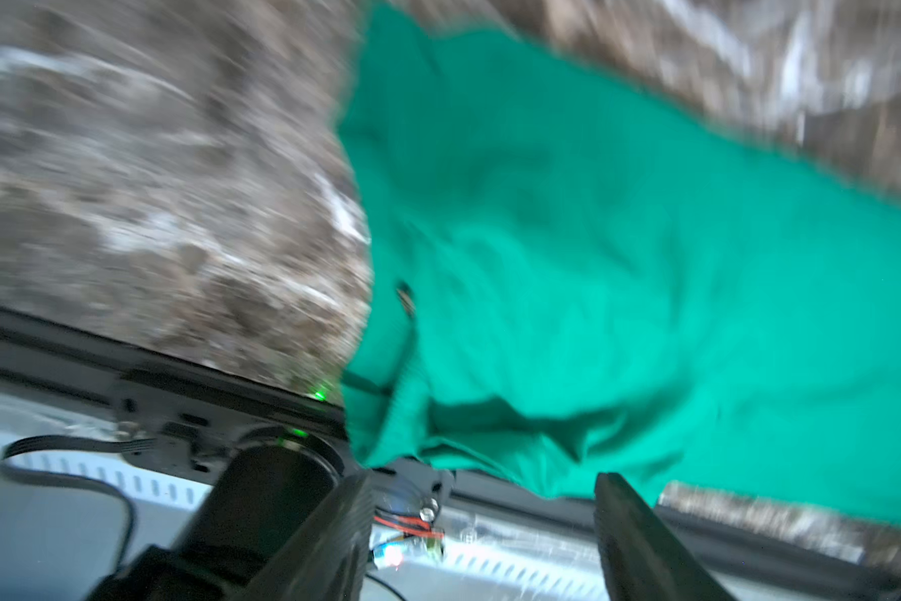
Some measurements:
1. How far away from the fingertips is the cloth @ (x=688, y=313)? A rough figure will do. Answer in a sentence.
The Euclidean distance from the gripper fingertips to the cloth is 124 mm.
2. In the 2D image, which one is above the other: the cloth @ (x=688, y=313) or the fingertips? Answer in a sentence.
The cloth @ (x=688, y=313) appears above the fingertips in the 2D image.
